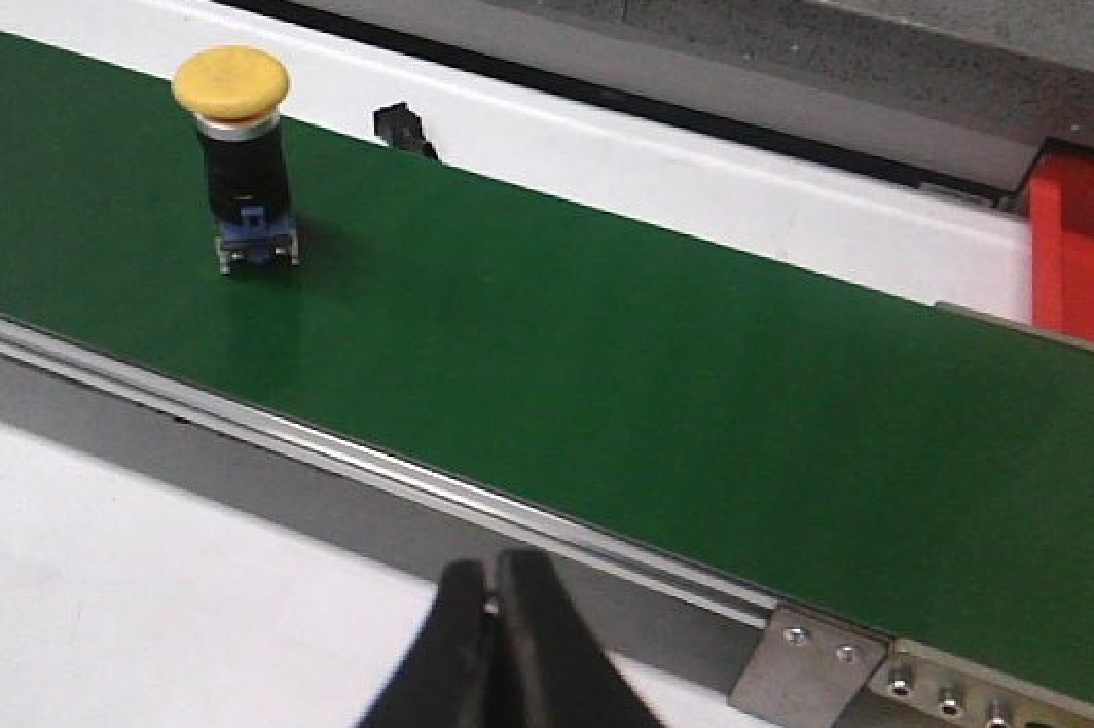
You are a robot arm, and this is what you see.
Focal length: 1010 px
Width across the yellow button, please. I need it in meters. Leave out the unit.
0.033
